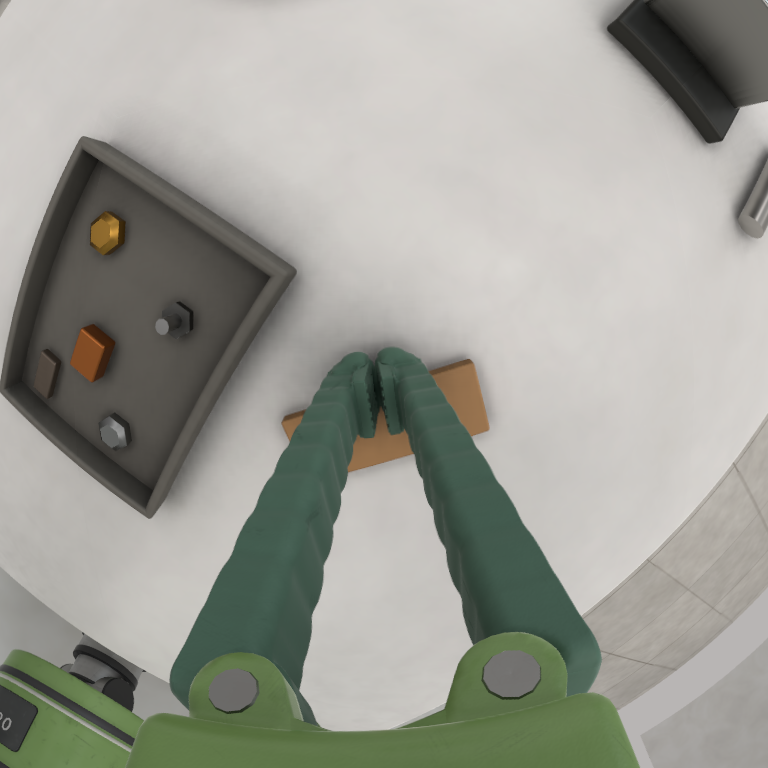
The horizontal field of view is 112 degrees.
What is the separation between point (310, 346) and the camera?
246mm

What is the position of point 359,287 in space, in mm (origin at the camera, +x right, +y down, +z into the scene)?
(-15, -59, 234)

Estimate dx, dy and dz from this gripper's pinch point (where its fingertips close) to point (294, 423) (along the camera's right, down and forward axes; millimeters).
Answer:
(-54, 25, 17)

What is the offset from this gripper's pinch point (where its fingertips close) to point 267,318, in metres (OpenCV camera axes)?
(-0.070, -0.042, 0.006)

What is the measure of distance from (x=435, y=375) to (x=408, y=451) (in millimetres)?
55

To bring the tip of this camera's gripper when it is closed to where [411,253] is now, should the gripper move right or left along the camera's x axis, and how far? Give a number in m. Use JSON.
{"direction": "right", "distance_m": 0.020}

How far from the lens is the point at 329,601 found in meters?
0.326

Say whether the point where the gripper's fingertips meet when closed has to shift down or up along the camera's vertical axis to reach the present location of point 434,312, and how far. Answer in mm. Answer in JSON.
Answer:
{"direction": "up", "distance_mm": 45}

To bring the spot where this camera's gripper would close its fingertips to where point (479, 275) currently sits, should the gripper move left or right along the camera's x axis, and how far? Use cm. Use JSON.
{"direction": "right", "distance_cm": 6.3}

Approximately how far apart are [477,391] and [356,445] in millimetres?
86

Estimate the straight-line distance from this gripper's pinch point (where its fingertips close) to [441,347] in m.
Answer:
0.049

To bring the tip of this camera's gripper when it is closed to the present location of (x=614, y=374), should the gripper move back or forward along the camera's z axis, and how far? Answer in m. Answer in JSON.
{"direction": "forward", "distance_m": 0.022}

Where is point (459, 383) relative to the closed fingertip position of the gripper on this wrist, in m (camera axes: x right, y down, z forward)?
(0.051, -0.001, 0.010)

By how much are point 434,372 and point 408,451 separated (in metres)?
0.056

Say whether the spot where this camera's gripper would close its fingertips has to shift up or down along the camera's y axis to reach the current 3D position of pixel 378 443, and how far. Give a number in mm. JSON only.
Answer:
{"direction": "down", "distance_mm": 38}

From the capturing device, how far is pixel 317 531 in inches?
4.42

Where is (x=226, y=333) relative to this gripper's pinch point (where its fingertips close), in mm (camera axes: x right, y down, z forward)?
(-96, -33, 2)

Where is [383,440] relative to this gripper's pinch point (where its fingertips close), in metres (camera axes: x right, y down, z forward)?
(0.004, 0.036, 0.022)

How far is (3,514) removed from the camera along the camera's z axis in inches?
11.91

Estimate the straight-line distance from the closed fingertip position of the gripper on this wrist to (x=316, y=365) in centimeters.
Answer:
4.5
